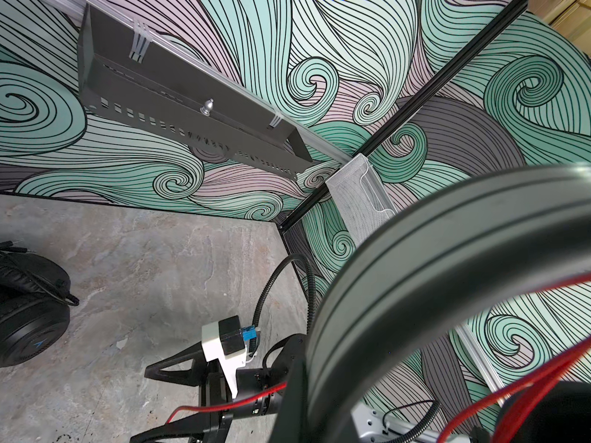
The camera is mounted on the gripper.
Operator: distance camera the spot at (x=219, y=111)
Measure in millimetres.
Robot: 524 mm
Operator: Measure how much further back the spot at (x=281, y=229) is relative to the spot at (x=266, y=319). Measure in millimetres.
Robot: 335 mm
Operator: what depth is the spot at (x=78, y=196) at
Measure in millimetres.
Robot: 597 mm
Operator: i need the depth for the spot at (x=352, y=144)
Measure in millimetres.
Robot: 835 mm
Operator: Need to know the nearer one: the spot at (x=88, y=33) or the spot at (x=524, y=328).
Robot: The spot at (x=88, y=33)
